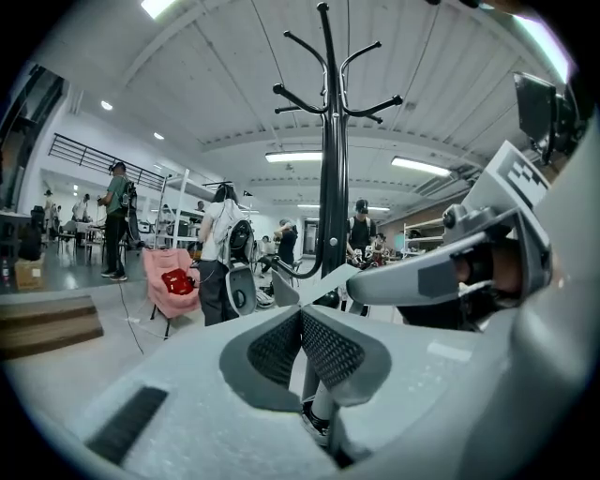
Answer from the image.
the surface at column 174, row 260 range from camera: 4.9 feet
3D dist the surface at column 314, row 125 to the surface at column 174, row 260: 9.0 feet
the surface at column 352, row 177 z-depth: 11.3 feet
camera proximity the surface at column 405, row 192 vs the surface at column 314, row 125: the surface at column 314, row 125
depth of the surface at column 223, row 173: 10.5 feet
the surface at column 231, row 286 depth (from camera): 3.8 feet
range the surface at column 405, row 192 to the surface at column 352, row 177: 5.4 feet
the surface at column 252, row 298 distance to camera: 4.1 feet
